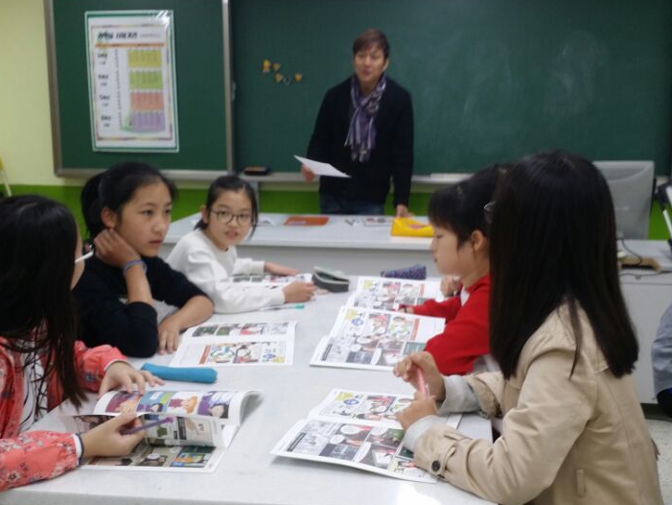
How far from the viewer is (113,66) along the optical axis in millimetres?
4623

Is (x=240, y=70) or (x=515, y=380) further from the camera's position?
(x=240, y=70)

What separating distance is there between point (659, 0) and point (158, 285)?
340 cm

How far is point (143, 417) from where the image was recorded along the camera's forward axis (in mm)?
1214

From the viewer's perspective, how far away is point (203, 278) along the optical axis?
2.17 m

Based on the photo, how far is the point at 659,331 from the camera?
2.14m

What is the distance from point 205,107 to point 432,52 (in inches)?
55.9

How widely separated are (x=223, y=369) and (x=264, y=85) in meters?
3.18

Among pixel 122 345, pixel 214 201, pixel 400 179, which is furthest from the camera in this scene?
pixel 400 179

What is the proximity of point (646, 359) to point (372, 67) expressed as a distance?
6.37 ft

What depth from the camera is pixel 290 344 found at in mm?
1748

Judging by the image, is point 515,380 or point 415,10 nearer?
point 515,380

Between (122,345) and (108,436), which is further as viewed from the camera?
(122,345)

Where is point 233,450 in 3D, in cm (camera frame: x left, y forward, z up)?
(17, 121, -32)

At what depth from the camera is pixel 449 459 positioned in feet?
3.62

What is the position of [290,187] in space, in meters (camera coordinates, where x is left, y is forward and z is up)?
(0.28, 4.63, 0.41)

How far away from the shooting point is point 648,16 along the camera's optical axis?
162 inches

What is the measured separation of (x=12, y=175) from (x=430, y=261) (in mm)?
3090

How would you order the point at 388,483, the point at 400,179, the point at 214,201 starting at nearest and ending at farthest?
the point at 388,483 < the point at 214,201 < the point at 400,179

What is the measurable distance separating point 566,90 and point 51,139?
323 cm

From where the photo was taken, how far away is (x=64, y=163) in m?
4.80

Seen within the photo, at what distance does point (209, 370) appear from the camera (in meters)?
1.53

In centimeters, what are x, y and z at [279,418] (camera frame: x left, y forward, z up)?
(10, 134, -30)
